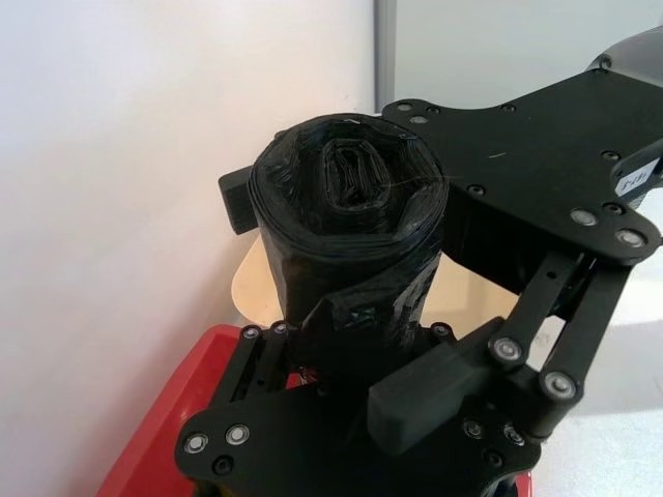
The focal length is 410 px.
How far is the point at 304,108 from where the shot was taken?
55.2cm

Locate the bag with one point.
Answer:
[347,207]

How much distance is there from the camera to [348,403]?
114mm

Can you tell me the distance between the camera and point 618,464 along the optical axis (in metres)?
0.32

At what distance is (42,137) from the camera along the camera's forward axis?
0.702 feet

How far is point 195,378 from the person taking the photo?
29.4cm

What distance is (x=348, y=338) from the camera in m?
0.11

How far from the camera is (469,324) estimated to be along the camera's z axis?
0.44m

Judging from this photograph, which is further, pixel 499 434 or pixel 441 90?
pixel 441 90

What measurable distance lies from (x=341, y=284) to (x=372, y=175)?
0.03 metres

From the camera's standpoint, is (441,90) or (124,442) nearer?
(124,442)

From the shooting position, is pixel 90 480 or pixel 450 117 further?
pixel 90 480

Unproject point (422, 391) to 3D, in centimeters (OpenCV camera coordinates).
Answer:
(1.9, 2.9, 8.4)

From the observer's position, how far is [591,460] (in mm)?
325

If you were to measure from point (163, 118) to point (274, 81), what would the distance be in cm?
19.2

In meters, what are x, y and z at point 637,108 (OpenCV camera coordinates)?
(0.093, -0.043, 0.122)

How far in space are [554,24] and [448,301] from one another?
0.65 metres

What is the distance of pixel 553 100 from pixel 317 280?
9.7 centimetres
